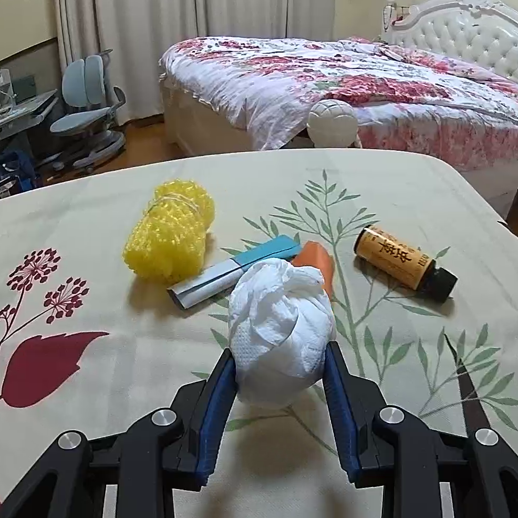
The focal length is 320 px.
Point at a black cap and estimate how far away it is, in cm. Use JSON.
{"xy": [439, 283], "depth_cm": 18.3}
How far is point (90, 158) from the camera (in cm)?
182.5
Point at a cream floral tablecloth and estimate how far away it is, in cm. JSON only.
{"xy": [75, 249], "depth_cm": 23.7}
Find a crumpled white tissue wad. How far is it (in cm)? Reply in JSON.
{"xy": [278, 323], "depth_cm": 10.6}
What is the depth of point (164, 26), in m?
1.909
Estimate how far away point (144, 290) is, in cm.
20.1
